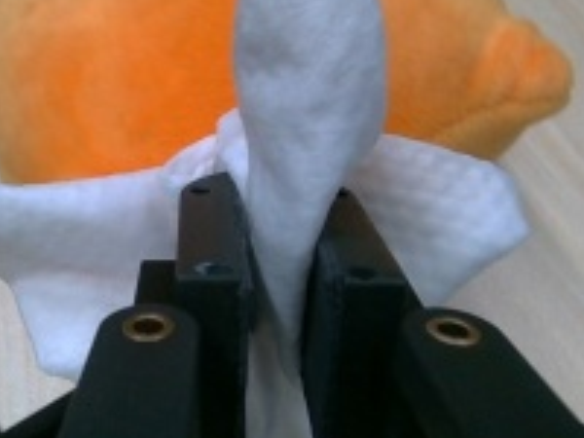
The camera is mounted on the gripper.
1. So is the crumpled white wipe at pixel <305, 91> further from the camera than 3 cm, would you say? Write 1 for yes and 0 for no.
1
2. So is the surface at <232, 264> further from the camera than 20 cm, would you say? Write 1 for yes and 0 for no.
0
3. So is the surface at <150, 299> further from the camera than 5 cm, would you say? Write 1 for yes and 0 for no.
1
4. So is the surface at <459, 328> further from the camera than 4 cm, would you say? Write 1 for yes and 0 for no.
1
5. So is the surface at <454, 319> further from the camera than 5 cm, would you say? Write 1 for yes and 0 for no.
1
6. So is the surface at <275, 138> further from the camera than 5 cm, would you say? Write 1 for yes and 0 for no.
1
